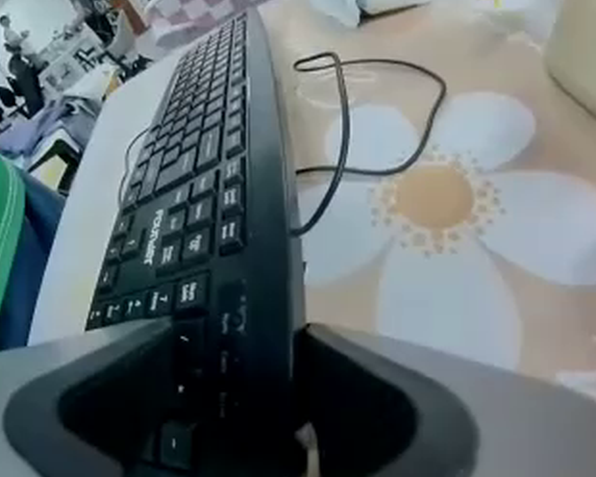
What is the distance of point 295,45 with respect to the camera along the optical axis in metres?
0.29

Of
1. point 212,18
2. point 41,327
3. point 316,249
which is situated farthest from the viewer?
point 212,18

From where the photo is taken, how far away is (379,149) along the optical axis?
0.18 m

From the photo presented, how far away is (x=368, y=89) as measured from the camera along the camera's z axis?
208 mm

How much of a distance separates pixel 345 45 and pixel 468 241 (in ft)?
0.74

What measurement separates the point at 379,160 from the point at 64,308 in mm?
257

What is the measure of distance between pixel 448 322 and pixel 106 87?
1.53 metres

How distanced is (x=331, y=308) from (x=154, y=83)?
430 millimetres

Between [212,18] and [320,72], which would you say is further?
[212,18]

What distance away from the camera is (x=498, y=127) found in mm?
154

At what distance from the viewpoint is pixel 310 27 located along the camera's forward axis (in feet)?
0.97

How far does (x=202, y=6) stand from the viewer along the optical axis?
3.044 ft

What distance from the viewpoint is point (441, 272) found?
132 millimetres

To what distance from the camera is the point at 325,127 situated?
0.20 m

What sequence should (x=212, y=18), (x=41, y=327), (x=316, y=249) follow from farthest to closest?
(x=212, y=18)
(x=41, y=327)
(x=316, y=249)

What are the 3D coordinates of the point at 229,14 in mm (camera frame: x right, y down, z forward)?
(-261, -950, 984)

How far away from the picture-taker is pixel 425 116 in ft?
0.58

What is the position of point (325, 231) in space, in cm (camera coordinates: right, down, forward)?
(1.5, -0.4, 16.2)

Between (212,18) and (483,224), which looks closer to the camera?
(483,224)

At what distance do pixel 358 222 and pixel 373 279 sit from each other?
33 mm

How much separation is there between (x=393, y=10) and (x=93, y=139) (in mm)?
435

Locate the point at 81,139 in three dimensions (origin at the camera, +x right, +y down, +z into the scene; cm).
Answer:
(-75.1, -32.8, 79.7)
